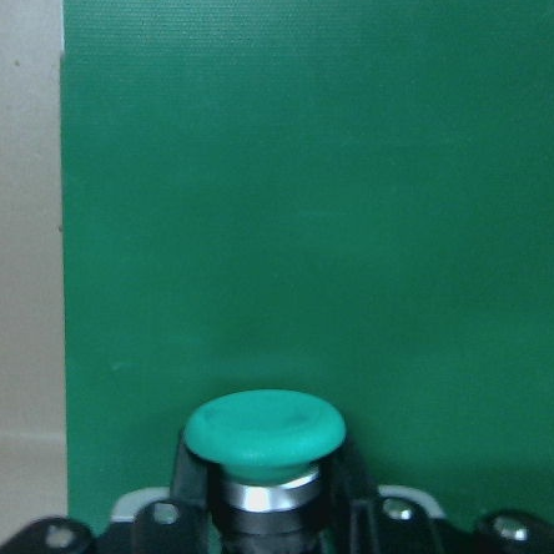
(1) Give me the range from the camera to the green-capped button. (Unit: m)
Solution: 0.140 m from the camera.
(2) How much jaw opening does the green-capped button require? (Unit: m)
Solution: roughly 0.040 m
